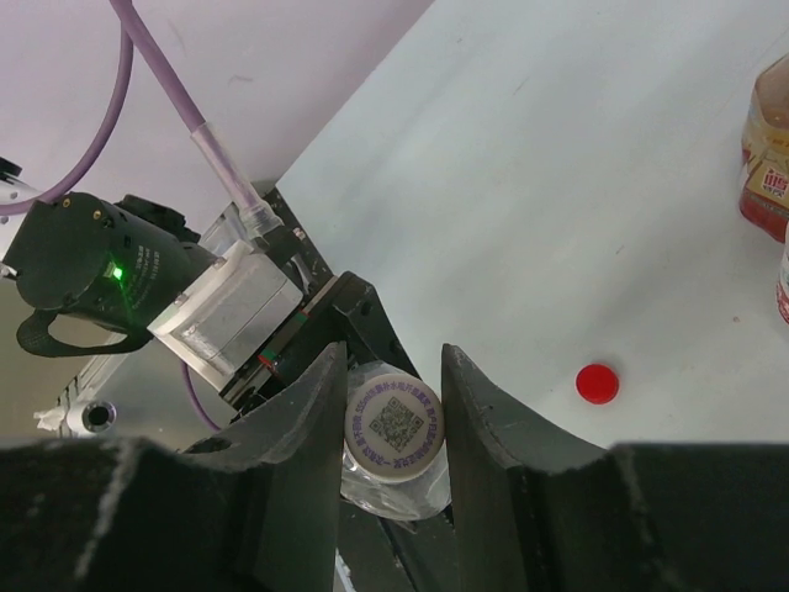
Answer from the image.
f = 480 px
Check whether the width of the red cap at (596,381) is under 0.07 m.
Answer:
Yes
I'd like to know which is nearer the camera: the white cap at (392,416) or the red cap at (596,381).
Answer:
white cap
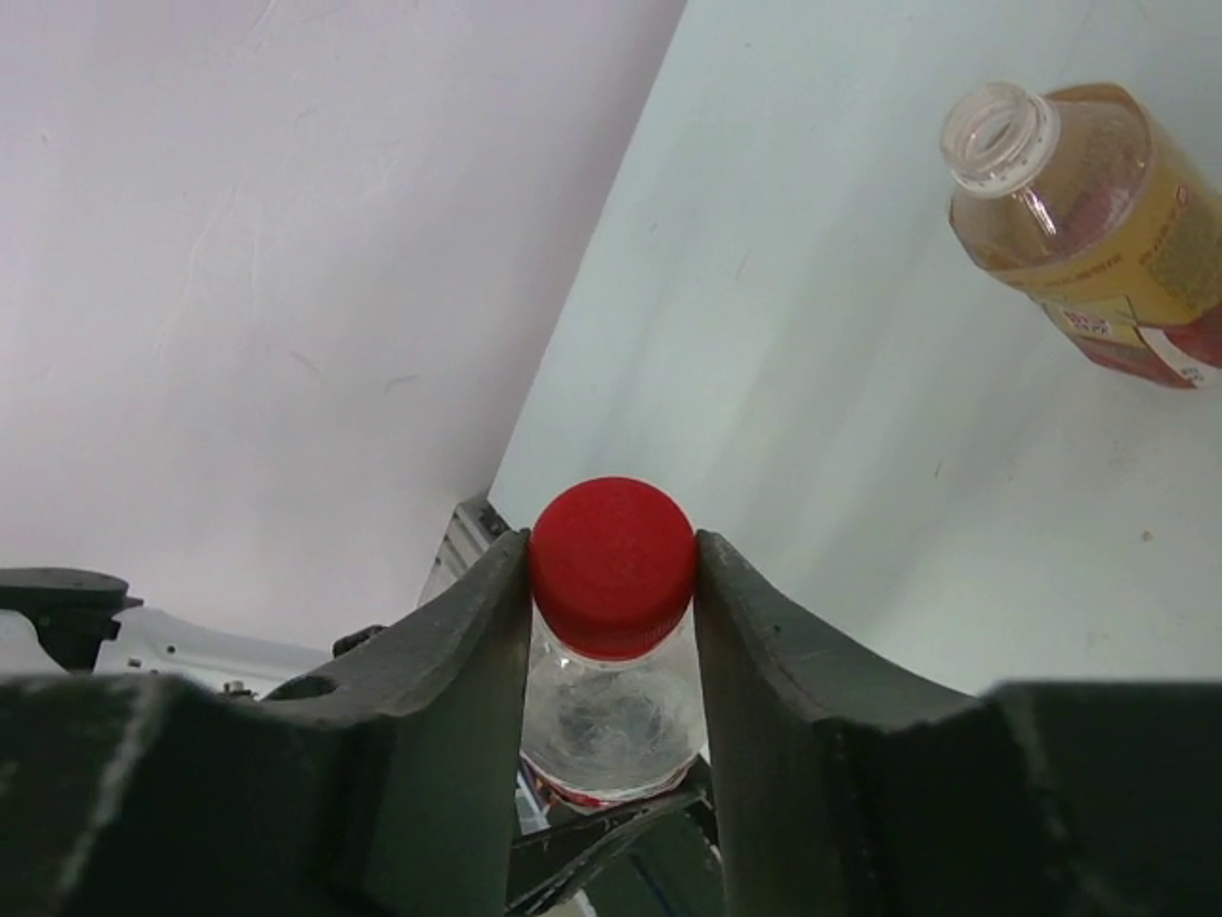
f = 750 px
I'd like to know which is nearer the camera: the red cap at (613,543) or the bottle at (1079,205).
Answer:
red cap
